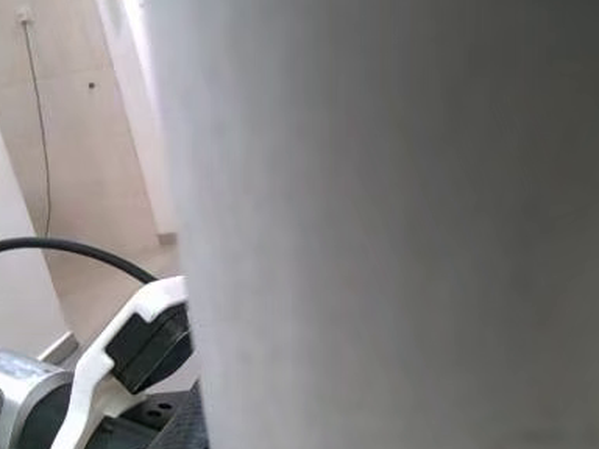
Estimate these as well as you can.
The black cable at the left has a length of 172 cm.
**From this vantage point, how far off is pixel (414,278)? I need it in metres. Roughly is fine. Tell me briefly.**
Pixel (414,278) sits about 0.05 m away.

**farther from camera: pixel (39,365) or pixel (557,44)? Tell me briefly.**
Pixel (39,365) is further.

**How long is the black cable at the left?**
172 cm

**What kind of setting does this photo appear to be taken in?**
Indoors, in a room

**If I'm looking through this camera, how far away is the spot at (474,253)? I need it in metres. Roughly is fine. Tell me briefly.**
About 0.05 m.

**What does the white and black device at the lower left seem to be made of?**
Mostly plastic

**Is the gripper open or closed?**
Can't tell; the view is mostly blocked

